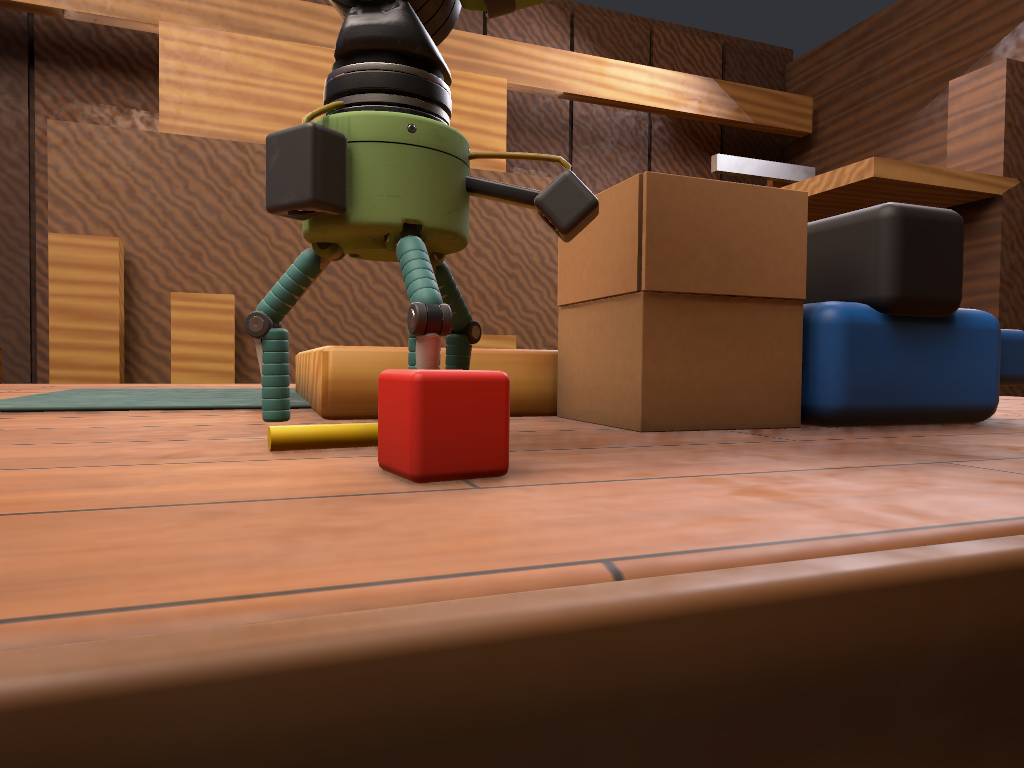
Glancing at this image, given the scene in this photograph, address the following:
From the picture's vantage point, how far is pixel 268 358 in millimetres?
344

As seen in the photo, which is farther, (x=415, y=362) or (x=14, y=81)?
(x=14, y=81)

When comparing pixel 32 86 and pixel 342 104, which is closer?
pixel 342 104

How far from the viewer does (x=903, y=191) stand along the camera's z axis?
2222 millimetres

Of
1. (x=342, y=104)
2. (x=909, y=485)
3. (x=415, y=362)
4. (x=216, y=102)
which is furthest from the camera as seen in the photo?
(x=216, y=102)

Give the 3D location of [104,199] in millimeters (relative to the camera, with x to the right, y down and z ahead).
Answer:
(-1276, -578, 2122)

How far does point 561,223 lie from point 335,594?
23.8 cm

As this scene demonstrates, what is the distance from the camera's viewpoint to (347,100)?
31.6 centimetres

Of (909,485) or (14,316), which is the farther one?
(14,316)

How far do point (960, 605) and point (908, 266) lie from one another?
384 mm

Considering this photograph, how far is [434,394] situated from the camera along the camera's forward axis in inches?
9.34

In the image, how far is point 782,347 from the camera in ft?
1.539

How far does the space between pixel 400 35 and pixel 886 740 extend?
0.319m

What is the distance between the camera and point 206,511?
191mm

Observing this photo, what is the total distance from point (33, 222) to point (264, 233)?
0.893 m

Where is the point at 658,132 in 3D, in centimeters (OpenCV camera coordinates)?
(71.0, -121.9, 328.3)

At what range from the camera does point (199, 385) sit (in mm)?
1192

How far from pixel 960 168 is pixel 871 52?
0.981m

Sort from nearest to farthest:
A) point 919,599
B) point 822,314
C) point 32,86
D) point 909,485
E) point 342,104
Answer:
1. point 919,599
2. point 909,485
3. point 342,104
4. point 822,314
5. point 32,86

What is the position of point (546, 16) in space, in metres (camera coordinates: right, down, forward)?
(0.156, -1.662, 3.062)

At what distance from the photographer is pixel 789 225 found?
466 mm

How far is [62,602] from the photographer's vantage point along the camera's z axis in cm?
11.8

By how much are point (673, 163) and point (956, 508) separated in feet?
11.056
